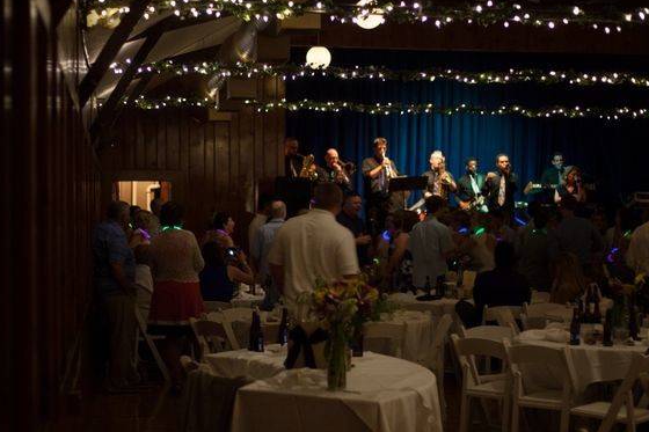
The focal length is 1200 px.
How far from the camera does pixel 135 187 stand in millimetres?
24060

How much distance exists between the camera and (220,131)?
21.7 metres

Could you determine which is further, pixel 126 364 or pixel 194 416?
pixel 126 364

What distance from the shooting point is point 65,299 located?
5.92 metres

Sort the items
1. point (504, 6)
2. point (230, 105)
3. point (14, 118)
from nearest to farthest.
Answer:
point (14, 118) → point (504, 6) → point (230, 105)

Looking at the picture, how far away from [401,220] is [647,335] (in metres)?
5.49

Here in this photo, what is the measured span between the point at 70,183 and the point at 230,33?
38.8 ft

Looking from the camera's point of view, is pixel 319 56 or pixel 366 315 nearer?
pixel 366 315

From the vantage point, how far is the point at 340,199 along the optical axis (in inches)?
257

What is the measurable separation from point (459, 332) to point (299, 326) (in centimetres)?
489

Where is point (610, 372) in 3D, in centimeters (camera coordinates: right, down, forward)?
(168, 92, 710)

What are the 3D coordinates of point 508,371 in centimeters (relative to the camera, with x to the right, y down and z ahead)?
(112, 95, 733)

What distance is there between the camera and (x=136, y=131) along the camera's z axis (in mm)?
21423

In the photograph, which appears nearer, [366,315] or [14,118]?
[14,118]

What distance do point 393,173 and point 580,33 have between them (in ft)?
15.3

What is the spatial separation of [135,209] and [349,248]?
30.0 feet

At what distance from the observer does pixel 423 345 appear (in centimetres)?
915

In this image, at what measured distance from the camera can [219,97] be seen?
64.4 ft

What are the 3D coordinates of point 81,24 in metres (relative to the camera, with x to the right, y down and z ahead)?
(-1.94, -1.53, 9.47)

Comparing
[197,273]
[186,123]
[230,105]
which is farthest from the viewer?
[186,123]

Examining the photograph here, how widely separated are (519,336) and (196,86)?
12.6 meters

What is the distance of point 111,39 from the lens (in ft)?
30.0

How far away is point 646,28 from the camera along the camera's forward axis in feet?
72.8
